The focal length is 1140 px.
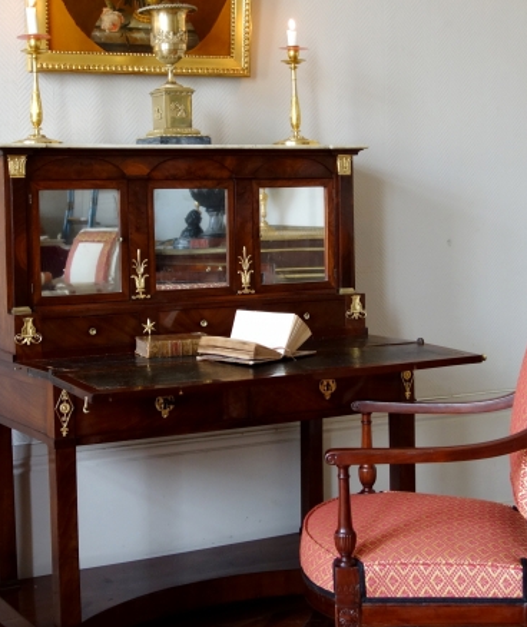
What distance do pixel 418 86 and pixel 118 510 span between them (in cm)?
192

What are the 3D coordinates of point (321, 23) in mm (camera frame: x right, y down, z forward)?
(210, -1052, 4097)

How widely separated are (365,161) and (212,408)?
1.44 meters

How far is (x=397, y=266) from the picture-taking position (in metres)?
4.32

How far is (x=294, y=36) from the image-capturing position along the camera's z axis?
3.72 metres

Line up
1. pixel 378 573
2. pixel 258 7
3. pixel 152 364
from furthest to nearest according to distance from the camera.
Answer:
pixel 258 7 > pixel 152 364 > pixel 378 573

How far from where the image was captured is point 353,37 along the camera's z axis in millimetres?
4160

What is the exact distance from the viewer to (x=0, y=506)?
3572 millimetres

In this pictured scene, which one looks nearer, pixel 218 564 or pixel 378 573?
pixel 378 573

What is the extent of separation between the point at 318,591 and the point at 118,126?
1.73 m

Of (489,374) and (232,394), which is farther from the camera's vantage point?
(489,374)

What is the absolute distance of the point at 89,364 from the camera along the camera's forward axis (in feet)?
10.5

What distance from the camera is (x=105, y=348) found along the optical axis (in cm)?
337

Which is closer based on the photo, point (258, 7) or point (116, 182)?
point (116, 182)

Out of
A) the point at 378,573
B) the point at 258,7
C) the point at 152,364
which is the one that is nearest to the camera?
the point at 378,573

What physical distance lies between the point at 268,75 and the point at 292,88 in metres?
0.12

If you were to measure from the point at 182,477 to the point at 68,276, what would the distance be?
0.96 m

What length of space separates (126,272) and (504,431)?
6.33 feet

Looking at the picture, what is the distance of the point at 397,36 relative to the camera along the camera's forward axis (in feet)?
13.9

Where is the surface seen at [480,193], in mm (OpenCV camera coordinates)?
(860, -474, 4491)

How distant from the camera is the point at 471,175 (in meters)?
4.47

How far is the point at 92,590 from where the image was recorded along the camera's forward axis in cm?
352

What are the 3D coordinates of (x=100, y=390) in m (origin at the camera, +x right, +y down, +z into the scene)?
(-0.40, 0.19, 2.80)
